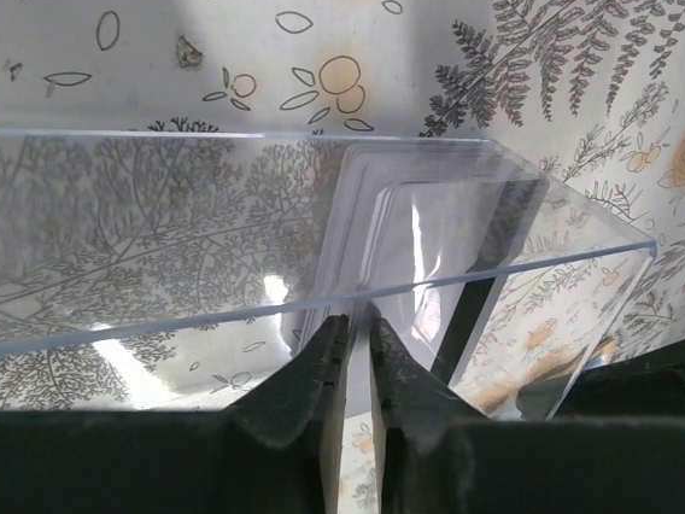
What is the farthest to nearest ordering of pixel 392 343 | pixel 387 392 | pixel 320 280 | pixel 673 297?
1. pixel 673 297
2. pixel 320 280
3. pixel 392 343
4. pixel 387 392

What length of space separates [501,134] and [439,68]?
0.124 ft

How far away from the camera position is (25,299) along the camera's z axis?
0.127m

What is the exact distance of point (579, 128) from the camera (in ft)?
0.603

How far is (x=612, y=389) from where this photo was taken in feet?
0.490

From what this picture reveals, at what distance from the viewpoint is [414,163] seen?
5.82 inches

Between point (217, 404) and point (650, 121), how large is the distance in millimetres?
197

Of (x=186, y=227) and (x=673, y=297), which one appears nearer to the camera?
(x=186, y=227)

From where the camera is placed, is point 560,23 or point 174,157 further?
point 560,23

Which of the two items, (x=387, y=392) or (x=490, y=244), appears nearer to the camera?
(x=387, y=392)

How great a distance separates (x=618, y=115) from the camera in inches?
7.43

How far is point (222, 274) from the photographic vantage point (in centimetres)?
15.0

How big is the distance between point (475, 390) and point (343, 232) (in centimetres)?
15.6

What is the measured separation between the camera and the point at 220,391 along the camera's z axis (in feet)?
0.582

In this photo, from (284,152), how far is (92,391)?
89 mm

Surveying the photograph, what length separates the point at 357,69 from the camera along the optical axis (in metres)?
0.131

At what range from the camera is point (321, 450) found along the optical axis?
0.070 m

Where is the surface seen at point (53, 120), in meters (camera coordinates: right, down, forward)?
(-0.059, -0.028, 0.107)

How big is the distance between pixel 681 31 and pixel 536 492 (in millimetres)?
206

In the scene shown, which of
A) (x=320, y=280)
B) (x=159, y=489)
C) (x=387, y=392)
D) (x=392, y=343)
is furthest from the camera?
(x=320, y=280)

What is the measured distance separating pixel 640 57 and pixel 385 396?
16.1 cm

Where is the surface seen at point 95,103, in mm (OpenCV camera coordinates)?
(-51, -32, 109)

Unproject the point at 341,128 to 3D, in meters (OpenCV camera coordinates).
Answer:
(0.000, -0.034, 0.139)
